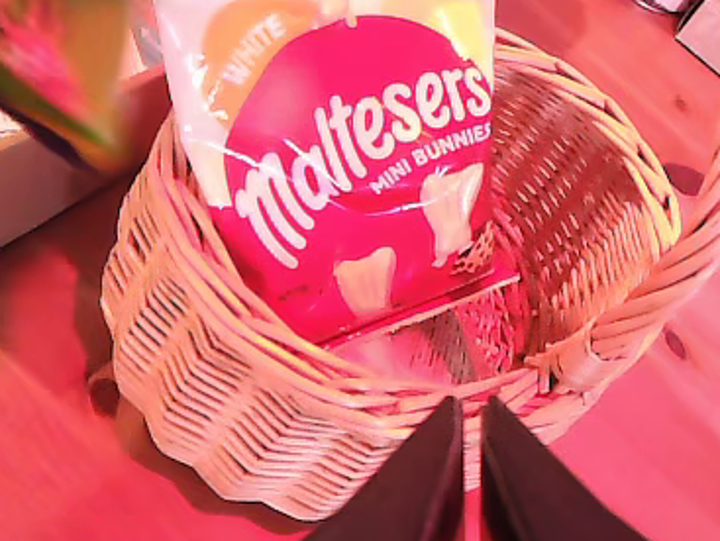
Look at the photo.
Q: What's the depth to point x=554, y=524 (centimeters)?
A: 9.1 centimeters.
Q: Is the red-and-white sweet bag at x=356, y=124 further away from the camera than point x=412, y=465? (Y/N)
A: Y
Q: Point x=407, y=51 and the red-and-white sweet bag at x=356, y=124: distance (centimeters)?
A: roughly 3.0 centimeters
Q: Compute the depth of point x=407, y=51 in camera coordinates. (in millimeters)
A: 291 millimeters from the camera.
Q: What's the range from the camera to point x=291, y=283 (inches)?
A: Close to 11.7 inches.
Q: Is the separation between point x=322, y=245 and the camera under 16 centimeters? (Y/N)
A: N
